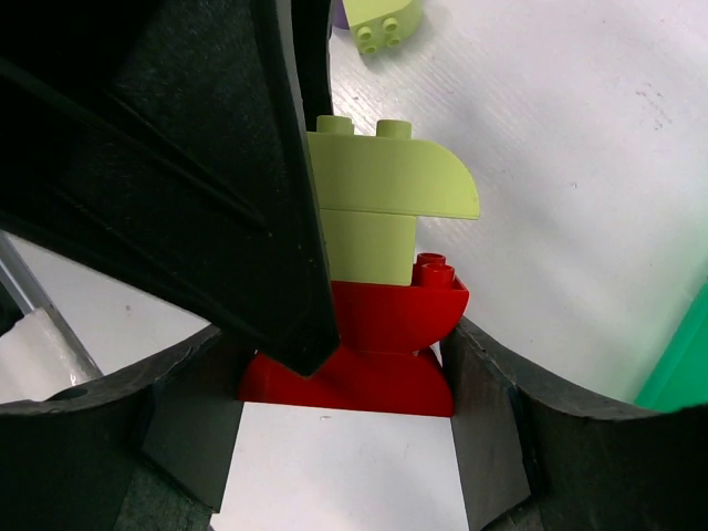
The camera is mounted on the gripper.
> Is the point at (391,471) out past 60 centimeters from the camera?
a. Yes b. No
b
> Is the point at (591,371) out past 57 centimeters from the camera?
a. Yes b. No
b
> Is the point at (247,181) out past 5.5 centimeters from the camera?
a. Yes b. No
a
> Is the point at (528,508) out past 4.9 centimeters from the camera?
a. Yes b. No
a
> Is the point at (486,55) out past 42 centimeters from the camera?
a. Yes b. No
b
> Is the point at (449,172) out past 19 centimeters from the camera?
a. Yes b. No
b
